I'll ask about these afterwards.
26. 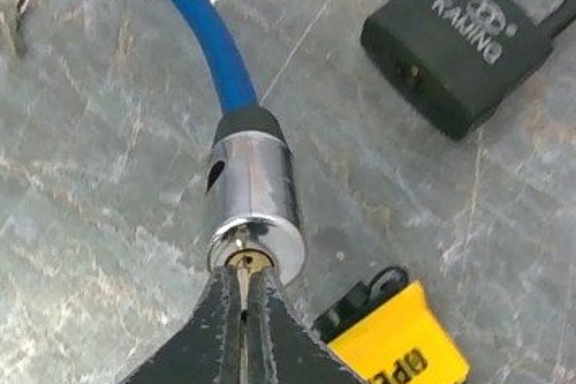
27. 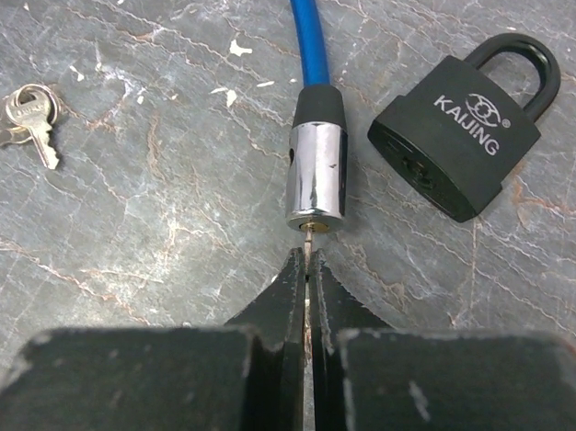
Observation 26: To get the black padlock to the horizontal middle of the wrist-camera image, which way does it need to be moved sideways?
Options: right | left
left
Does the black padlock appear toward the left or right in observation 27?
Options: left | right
right
